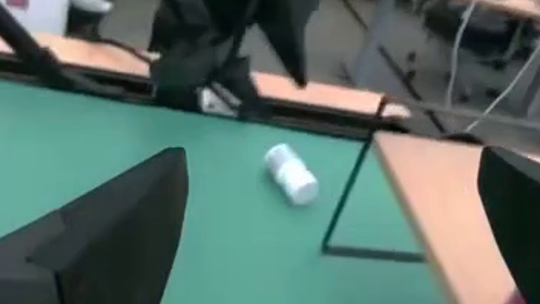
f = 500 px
**how far is the hand from the white bottle at the finger tips**
446 mm

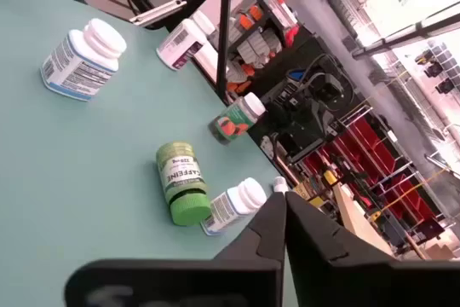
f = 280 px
**how far is the hand from the white bottle at (79, 67) at the finger tips**
276 mm

